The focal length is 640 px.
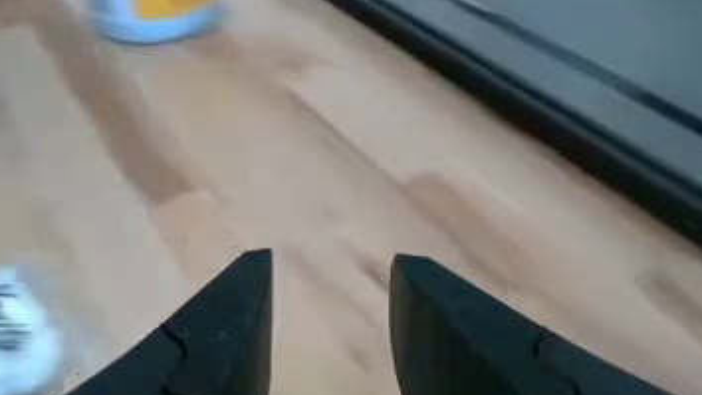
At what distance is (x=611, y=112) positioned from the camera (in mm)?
1997

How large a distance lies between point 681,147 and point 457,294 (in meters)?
2.00

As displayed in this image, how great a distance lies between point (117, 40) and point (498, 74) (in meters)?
0.28

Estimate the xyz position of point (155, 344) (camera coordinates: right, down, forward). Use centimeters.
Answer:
(-2.1, 1.6, 7.0)

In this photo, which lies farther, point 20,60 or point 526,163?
point 20,60

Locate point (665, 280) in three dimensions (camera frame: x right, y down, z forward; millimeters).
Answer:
(148, 39, 329)

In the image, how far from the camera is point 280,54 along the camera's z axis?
0.48 m

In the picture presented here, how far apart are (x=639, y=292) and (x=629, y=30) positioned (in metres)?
2.32

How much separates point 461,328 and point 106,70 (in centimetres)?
43.5

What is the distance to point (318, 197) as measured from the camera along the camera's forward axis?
0.36 m

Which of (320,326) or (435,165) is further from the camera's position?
(435,165)

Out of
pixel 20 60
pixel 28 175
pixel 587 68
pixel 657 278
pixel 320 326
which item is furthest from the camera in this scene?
pixel 587 68

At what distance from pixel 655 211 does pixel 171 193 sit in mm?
260

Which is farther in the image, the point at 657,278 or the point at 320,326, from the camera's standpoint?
the point at 657,278

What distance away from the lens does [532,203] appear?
1.200 ft

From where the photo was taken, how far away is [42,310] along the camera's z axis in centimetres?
28.2

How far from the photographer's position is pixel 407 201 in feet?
1.19

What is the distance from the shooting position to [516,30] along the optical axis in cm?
237.6

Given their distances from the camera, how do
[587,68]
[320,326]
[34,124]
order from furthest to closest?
[587,68] > [34,124] > [320,326]

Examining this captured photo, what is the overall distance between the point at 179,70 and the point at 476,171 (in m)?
0.22

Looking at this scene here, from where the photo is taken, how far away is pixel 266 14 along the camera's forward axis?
0.52m

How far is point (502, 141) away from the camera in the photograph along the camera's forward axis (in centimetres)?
40.6

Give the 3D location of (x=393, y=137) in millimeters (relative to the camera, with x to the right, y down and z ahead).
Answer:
(25, -37, 405)
